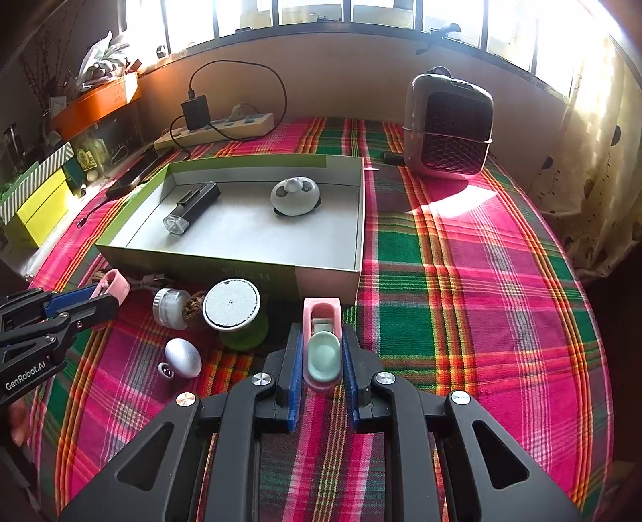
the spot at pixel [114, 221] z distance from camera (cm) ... 18.2
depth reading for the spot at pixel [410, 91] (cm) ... 21.2
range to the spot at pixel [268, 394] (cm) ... 7.4
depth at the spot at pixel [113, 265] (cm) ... 18.3
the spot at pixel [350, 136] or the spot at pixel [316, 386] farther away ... spot at pixel [350, 136]
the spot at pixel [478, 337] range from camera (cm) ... 14.1
